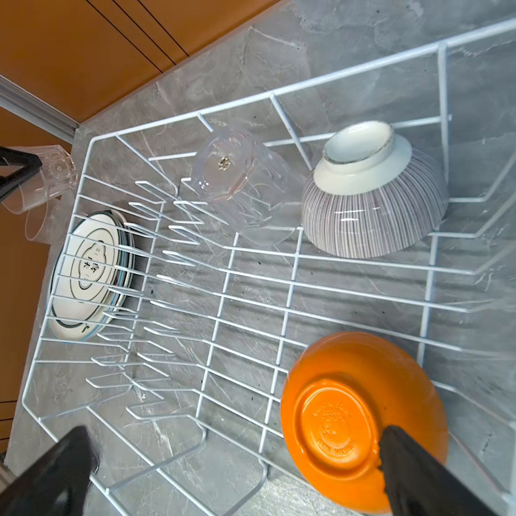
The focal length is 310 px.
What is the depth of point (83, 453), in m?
0.090
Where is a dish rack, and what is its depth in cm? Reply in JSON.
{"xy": [170, 351], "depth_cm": 40.5}
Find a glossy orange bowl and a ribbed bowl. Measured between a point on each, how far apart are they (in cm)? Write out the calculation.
Glossy orange bowl: pixel (356, 385), depth ≈ 19.4 cm
Ribbed bowl: pixel (371, 223), depth ≈ 21.6 cm
Offset across the image ≈ 10.0 cm
Depth offset = 21.6 - 19.4 = 2.2 cm
Straight-line distance = √(offset across the image² + depth offset²) = √(10.0² + 2.2²) = 10.2 cm
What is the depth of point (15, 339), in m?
0.696
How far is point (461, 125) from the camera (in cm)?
26.0
